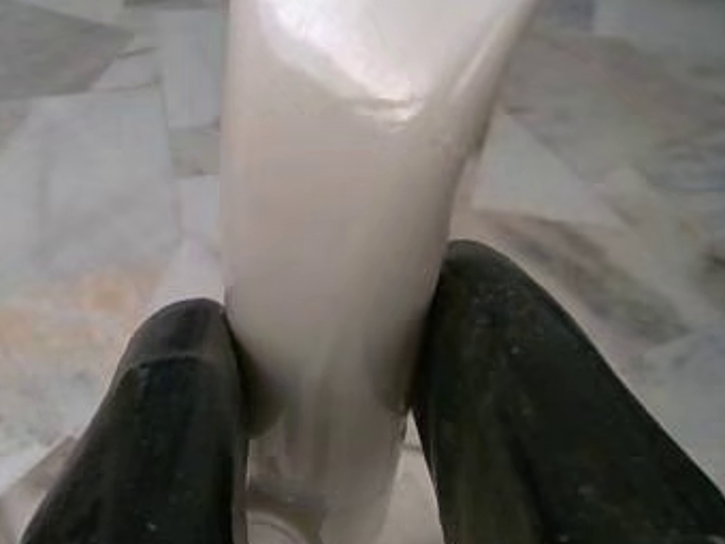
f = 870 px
Q1. Let me know the depth of the spot at x=634, y=284. Measure in mm.
A1. 1179 millimetres

Q2. How far back from the spot at x=433, y=150 is the spot at x=625, y=220 along the optical axis in mm?
A2. 1198 millimetres

Q3. What's the range from the camera to the spot at x=101, y=331 in mm?
A3. 1034 millimetres

Q4. What is the depth value of the spot at x=109, y=299 in mm?
A4. 1072 millimetres

